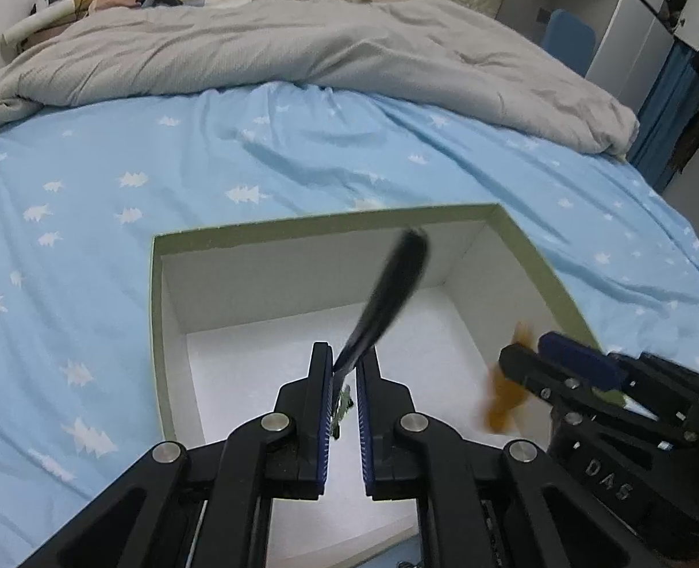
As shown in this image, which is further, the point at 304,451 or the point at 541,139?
the point at 541,139

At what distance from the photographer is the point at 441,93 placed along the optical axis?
1.843ft

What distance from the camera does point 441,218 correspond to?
0.242m

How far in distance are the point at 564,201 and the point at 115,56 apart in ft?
2.633

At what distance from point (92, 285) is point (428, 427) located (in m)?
0.294

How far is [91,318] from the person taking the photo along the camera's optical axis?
23.0 cm

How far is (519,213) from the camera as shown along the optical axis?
449 mm

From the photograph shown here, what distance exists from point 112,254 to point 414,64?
555mm

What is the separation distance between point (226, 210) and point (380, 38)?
451 mm

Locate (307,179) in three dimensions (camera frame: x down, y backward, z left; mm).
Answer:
(-116, -380, 47)

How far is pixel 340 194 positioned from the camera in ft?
1.244

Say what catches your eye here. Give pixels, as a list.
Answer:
- black cord (387, 295)

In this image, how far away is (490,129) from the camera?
59.3cm

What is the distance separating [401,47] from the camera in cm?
55.0

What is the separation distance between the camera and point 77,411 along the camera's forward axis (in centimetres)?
18.4

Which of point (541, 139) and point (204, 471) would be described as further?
point (541, 139)

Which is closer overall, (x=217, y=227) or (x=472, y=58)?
(x=217, y=227)

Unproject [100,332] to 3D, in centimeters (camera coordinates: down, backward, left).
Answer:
(4.1, -22.6, 19.4)
